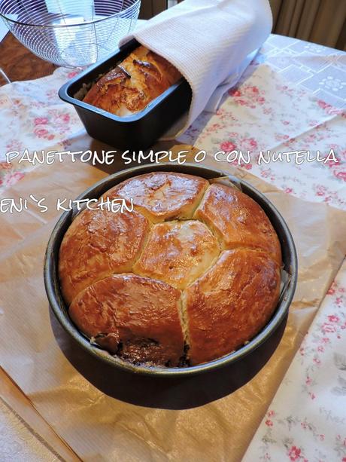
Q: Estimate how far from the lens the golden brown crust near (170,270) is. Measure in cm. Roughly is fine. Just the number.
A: 52
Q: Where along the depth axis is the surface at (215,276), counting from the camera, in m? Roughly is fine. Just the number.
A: 0.51
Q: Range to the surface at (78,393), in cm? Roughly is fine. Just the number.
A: 54
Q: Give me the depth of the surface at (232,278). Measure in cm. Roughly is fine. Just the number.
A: 52
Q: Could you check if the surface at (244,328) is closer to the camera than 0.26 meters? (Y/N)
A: N
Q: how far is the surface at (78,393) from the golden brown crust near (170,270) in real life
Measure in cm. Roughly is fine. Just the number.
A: 17
